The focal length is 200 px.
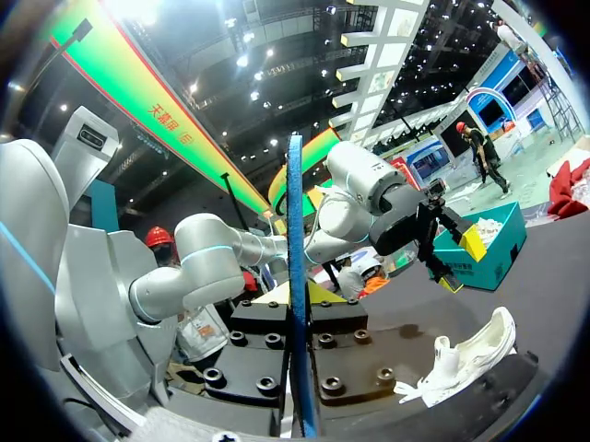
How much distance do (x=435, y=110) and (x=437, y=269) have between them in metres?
10.974

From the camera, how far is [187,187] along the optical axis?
7216 millimetres

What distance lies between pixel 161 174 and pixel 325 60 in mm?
6836

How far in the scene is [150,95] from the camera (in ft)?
10.234

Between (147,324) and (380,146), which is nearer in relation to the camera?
(147,324)

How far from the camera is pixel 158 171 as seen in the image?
553.3 cm

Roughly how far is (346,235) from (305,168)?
8138mm

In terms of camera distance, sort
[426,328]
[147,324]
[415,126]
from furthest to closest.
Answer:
[415,126] → [426,328] → [147,324]

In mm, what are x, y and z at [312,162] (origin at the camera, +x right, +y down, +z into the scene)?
(634, -2146, 8195)

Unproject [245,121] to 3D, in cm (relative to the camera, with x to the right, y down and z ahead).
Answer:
(-177.3, -314.3, 604.3)

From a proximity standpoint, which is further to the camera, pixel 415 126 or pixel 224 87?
pixel 415 126

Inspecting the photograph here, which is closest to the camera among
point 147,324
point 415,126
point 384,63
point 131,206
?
point 147,324

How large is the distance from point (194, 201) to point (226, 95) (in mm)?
4521

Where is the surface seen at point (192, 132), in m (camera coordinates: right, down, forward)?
(-3.065, -2.345, 4.769)

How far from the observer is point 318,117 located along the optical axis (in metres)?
7.122

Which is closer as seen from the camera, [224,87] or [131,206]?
[224,87]

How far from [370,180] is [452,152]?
8.024 meters

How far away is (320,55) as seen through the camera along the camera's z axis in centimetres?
460.6

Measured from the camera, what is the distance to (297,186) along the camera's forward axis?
96mm

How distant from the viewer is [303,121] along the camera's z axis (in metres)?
7.066

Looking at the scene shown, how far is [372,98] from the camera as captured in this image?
6.531 meters

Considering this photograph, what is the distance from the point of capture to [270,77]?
4.904 meters

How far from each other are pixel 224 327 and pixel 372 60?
7.518 meters
